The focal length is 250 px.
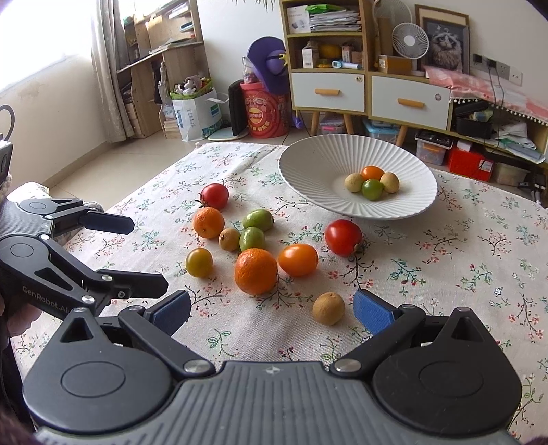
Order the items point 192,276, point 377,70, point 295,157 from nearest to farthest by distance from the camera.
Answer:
point 192,276 < point 295,157 < point 377,70

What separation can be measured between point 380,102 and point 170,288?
1103 mm

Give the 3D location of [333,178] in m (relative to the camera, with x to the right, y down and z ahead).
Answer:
(0.086, -0.075, 0.341)

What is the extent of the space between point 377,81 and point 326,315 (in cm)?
107.4

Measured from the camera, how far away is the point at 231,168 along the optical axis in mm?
429

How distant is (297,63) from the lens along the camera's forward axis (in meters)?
1.051

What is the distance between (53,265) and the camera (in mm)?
104

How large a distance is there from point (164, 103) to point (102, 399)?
1.903m

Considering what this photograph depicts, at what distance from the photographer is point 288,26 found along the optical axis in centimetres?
90.6

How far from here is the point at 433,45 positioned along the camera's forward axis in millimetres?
779

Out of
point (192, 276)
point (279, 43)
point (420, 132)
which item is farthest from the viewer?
point (279, 43)

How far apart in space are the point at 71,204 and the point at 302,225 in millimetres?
252

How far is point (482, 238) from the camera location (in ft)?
0.767

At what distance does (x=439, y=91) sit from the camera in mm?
759

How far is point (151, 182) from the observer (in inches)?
18.00

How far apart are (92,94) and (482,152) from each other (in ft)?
9.209

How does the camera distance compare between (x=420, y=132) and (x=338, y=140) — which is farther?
(x=420, y=132)

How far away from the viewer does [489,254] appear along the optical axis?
213 millimetres

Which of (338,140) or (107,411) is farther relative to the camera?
(338,140)

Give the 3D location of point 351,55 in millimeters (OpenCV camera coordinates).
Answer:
(384, -855, 965)

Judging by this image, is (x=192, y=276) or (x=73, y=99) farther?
(x=73, y=99)

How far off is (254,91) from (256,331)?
134.7 centimetres

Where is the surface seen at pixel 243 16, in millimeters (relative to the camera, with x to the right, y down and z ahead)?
(-171, -1299, 1114)
